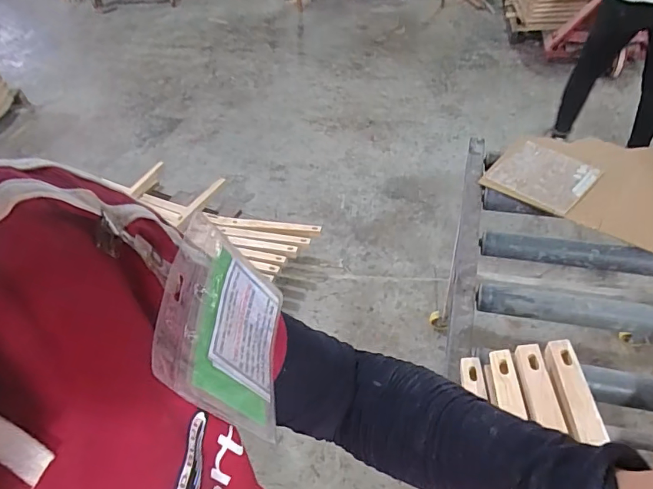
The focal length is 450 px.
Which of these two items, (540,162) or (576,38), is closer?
(540,162)

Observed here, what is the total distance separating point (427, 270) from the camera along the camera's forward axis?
1.772 metres

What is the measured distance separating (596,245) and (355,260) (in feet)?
3.461

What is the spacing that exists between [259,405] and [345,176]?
1995mm

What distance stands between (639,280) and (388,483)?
103.0 centimetres

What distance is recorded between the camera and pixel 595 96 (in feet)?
6.622

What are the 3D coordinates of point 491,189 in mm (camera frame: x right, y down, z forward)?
(384, -129, 1032)

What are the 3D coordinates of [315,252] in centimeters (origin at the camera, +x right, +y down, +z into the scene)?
(-4.0, 3.1, 188.1)

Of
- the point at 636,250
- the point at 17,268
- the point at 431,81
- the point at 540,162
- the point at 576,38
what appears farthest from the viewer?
the point at 431,81

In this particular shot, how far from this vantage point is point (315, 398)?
0.972ft

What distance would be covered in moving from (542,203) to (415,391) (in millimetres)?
806

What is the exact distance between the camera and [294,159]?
7.797ft

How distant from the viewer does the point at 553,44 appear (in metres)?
2.376

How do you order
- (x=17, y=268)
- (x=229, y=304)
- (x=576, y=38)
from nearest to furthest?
(x=17, y=268) < (x=229, y=304) < (x=576, y=38)

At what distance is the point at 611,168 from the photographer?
1.004m

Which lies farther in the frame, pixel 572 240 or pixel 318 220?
pixel 318 220

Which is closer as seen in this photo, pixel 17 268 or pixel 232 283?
pixel 17 268

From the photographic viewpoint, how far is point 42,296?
184 millimetres

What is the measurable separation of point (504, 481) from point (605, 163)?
1.010 metres

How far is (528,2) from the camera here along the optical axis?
238.5cm

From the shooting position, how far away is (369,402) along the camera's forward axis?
32.2cm

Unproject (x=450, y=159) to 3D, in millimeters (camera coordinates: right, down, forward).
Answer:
(629, -429, 2261)

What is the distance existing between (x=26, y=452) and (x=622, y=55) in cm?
275.0
